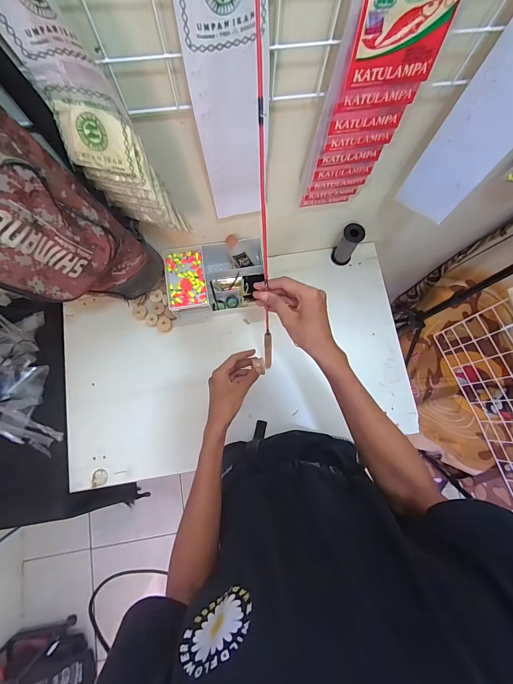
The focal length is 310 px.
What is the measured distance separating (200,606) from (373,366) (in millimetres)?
616

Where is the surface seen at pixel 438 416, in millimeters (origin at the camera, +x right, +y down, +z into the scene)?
(670, 273, 1131)

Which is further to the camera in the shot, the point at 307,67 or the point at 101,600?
the point at 101,600

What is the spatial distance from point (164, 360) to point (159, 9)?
1.965 feet

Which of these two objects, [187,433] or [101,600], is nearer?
[187,433]

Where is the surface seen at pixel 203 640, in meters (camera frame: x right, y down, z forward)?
(-0.043, 0.240, 0.247)

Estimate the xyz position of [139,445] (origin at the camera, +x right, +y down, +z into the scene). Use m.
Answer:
(-0.272, 0.240, 0.713)

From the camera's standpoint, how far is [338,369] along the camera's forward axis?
41.9cm

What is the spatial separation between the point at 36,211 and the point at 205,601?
45.8 centimetres

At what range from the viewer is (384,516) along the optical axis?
12.53 inches

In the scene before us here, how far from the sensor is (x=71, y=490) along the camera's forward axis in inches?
26.73

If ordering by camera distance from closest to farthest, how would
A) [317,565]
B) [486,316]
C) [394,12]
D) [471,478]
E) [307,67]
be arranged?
[317,565]
[394,12]
[307,67]
[486,316]
[471,478]

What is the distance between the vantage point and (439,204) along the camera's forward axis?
0.55 m

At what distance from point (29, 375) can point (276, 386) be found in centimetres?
57.1

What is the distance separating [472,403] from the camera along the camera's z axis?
95.9cm

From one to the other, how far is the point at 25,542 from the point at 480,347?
1.79 metres

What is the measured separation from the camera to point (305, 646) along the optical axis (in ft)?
0.67

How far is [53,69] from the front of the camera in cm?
31.6

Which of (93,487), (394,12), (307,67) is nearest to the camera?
(394,12)

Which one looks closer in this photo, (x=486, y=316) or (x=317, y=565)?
(x=317, y=565)

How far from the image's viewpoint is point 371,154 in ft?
1.55

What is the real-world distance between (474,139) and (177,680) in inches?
26.58

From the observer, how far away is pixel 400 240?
89.1 centimetres
